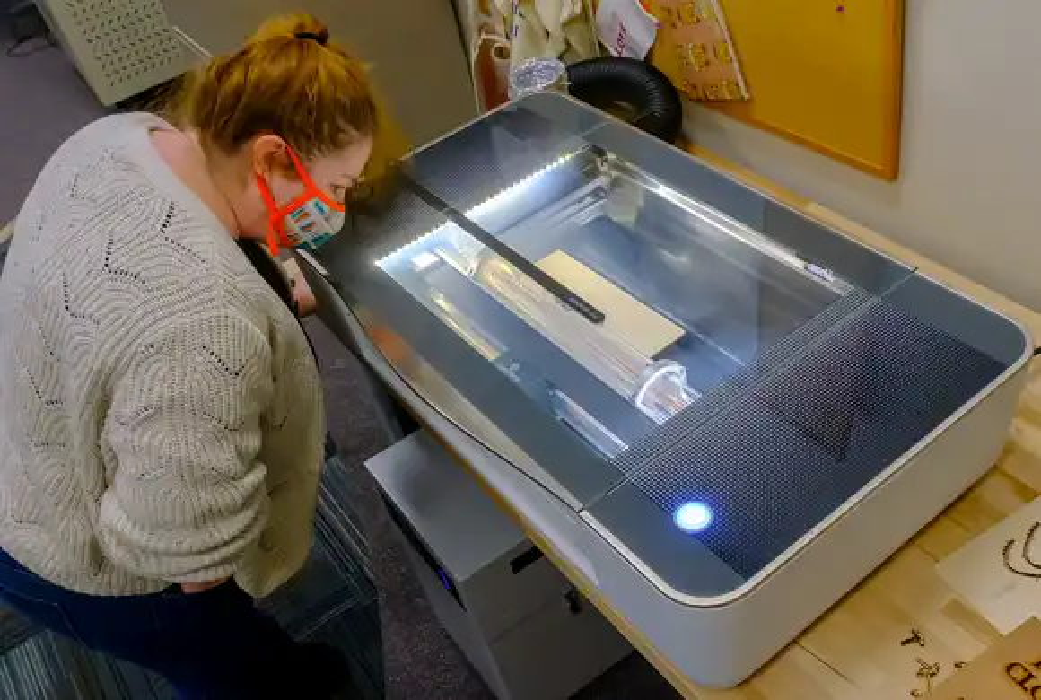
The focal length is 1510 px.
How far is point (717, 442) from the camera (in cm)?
181.2
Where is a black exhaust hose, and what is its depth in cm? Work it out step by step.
Position in the image: (630, 94)
Edge pixels: (569, 65), (682, 119)
Size in the image = √((682 − 569)² + (119 − 65)²) = 125 px
Real size ≈ 20.7 cm
Depth = focal length × real size / size in the image = 1510 × 20.7 / 125 = 250.1 cm
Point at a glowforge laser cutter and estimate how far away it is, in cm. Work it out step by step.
Position in the image: (679, 370)
Edge pixels: (393, 203), (932, 516)
Size in the image = √((932 − 393)² + (516 − 203)²) = 623 px
Real size ≈ 79.9 cm
Depth = focal length × real size / size in the image = 1510 × 79.9 / 623 = 193.7 cm
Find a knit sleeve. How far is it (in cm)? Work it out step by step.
Position in the image: (189, 453)
Edge pixels: (164, 578), (214, 313)
Size in the image = √((214 − 164)² + (578 − 313)²) = 270 px
Real size ≈ 32.7 cm
Depth = focal length × real size / size in the image = 1510 × 32.7 / 270 = 182.9 cm
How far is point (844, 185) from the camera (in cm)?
232.8
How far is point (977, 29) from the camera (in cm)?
198.0
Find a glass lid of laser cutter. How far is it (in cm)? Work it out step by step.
Position in the image: (596, 275)
Edge pixels: (402, 189), (783, 350)
Size in the image = √((783 − 402)² + (350 − 189)²) = 414 px
Real size ≈ 59.1 cm
Depth = focal length × real size / size in the image = 1510 × 59.1 / 414 = 215.6 cm
